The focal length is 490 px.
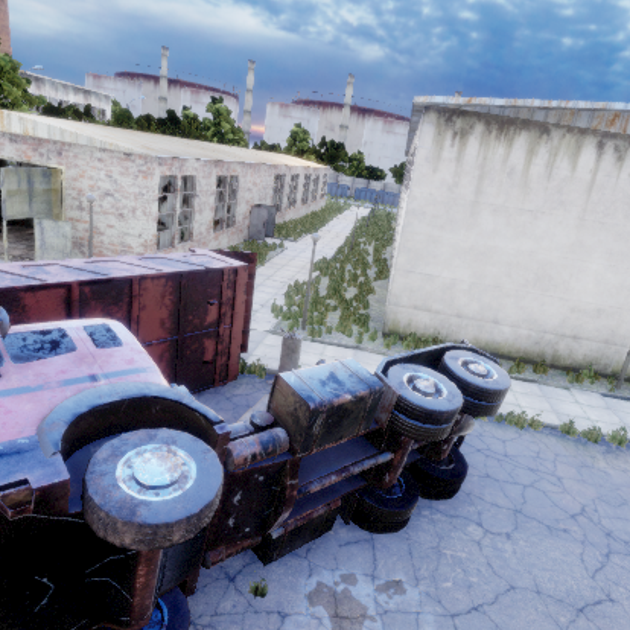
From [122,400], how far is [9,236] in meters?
22.9

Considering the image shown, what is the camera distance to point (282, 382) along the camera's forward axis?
6484mm

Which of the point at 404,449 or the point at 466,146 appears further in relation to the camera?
the point at 466,146

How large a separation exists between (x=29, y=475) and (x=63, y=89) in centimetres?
7126

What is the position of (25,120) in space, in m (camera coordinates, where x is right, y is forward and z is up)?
(-10.78, 18.90, 7.25)

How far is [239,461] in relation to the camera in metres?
5.82

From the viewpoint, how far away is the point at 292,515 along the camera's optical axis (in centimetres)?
727

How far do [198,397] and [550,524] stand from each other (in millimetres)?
8008

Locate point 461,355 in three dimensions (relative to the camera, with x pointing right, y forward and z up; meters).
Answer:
(2.77, 8.97, -0.76)

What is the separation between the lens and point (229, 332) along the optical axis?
1218cm

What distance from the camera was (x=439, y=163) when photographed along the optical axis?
1586 cm

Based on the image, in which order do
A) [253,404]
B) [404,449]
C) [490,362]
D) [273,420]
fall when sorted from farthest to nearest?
1. [253,404]
2. [490,362]
3. [404,449]
4. [273,420]

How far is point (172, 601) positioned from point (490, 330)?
13.9m

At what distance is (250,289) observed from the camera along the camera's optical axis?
13.9 meters

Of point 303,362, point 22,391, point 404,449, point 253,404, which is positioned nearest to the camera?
point 22,391

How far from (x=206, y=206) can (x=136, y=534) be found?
874 inches

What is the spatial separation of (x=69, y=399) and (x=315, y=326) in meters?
13.0

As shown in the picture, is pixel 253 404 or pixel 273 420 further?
pixel 253 404

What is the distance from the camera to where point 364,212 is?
66.2 meters

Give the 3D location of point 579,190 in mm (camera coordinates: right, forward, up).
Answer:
(8571, 15333, 4006)

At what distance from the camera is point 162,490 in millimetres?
4669

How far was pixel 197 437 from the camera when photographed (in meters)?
5.71

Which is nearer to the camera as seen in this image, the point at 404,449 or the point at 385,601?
the point at 385,601
